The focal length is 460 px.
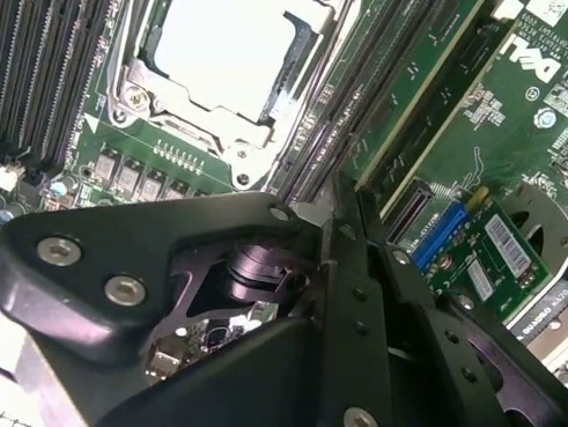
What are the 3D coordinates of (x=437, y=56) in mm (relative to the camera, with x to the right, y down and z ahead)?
(51, -52, 150)

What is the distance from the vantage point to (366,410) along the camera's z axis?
67 millimetres

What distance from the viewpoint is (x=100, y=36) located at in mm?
178

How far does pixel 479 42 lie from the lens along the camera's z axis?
0.149 meters

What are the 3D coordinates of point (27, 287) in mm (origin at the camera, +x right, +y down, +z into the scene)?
(-38, 11, 70)

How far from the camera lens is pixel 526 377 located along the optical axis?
9.9 centimetres

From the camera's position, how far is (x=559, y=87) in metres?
0.168

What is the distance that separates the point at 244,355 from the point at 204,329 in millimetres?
167

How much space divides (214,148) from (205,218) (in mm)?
93

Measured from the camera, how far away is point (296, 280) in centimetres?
11.7

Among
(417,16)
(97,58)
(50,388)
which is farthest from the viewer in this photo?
(97,58)

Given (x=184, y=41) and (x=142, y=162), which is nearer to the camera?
(x=184, y=41)

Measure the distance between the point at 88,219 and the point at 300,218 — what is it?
0.061m

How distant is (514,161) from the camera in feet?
0.598

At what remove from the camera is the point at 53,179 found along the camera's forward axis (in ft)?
0.679

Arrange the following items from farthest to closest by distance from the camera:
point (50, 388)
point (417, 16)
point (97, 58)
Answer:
point (97, 58) → point (417, 16) → point (50, 388)

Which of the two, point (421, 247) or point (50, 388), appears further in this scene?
point (421, 247)

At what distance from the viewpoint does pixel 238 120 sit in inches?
7.16

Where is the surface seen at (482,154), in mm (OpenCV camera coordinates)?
(81, -24, 183)

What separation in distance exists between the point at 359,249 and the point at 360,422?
63mm

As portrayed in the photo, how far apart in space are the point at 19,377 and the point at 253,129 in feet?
0.416

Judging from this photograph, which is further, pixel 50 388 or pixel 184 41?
pixel 184 41

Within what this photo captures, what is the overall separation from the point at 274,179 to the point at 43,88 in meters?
0.098
